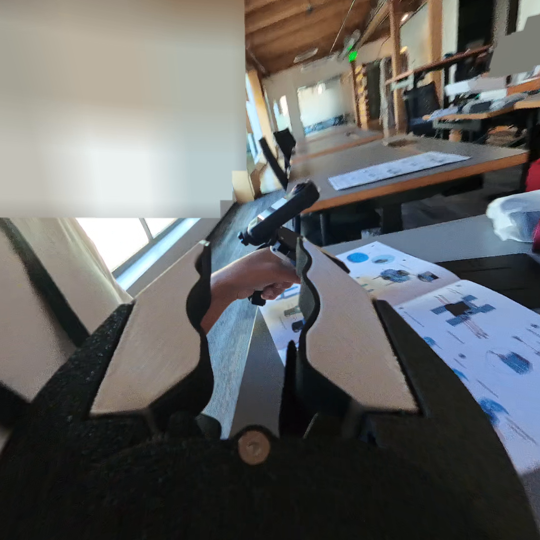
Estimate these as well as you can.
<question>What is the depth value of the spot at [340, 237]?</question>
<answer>Roughly 1.55 meters from the viewpoint.</answer>
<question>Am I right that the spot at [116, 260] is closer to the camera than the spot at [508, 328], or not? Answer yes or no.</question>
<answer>no</answer>
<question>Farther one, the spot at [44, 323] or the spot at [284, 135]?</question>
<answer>Farther: the spot at [284, 135]</answer>
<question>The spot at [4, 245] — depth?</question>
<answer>About 0.25 meters from the camera.</answer>
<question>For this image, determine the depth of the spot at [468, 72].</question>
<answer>Somewhere near 3.32 meters.</answer>
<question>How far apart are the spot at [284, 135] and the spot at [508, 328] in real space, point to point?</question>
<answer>They're about 3.24 meters apart.</answer>
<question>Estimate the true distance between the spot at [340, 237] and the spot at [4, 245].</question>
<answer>1.45 meters or so.</answer>
